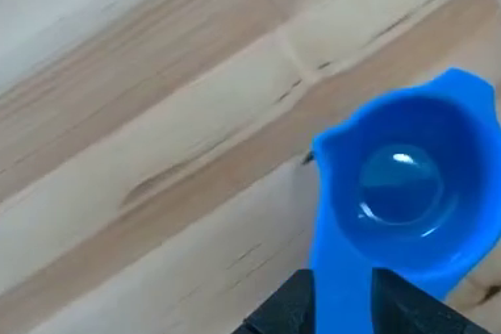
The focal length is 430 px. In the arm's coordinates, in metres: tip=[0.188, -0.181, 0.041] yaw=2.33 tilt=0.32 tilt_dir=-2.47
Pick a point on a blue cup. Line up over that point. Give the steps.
Blue cup: pixel (412, 205)
Going straight down, the gripper lands at: (338, 267)
Gap right in the picture ≈ 0.027 m
Gap up in the picture ≈ 0.020 m
Picture right, in the arm's axes = (cos(yaw), sin(yaw)) = (cos(2.33), sin(2.33)) = (-0.688, 0.725)
Picture up, in the arm's axes = (-sin(yaw), cos(yaw)) = (-0.725, -0.688)
Move = gap right × picture right + gap up × picture up = 0.027 × (-0.688, 0.725) + 0.020 × (-0.725, -0.688) = (-0.033, 0.006) m
Goal = tip + move = (0.188, -0.181) + (-0.033, 0.006) = (0.155, -0.175) m
Distance to move = √((-0.033)² + 0.006²) = 0.034 m
Lined up already (within 0.02 m)? 0.034 ≥ 0.02, so no
